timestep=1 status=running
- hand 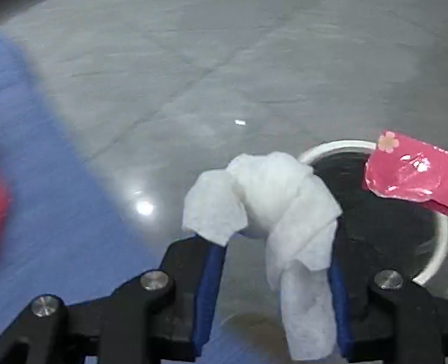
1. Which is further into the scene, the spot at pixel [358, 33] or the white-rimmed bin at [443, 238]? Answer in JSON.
{"estimate": "spot at pixel [358, 33]"}
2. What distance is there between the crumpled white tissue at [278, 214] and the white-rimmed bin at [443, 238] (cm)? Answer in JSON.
{"estimate_cm": 44.1}
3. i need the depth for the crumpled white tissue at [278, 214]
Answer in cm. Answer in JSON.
{"estimate_cm": 10.7}
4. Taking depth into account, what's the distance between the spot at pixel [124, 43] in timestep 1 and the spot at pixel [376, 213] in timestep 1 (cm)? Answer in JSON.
{"estimate_cm": 89.0}
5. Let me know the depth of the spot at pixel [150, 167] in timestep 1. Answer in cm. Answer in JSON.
{"estimate_cm": 82.5}
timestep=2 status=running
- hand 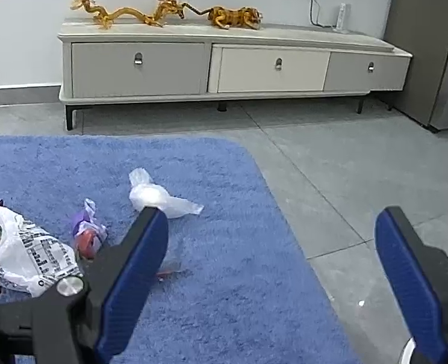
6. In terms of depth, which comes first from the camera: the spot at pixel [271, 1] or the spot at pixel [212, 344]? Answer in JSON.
{"estimate": "spot at pixel [212, 344]"}
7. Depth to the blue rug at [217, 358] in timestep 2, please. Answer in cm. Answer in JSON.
{"estimate_cm": 27.0}
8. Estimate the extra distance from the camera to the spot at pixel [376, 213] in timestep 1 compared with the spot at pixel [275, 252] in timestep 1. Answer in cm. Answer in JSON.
{"estimate_cm": 49.2}
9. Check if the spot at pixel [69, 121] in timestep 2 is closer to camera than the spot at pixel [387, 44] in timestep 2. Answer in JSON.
{"estimate": true}
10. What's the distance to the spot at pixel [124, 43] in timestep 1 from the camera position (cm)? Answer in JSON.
{"estimate_cm": 107.1}
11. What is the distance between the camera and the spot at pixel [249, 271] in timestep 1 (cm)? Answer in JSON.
{"estimate_cm": 69.9}
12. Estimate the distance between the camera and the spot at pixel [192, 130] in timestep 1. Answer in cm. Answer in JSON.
{"estimate_cm": 88.9}
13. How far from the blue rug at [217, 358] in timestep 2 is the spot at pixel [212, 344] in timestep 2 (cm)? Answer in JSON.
{"estimate_cm": 1.3}
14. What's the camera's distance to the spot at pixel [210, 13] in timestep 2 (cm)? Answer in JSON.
{"estimate_cm": 156.1}
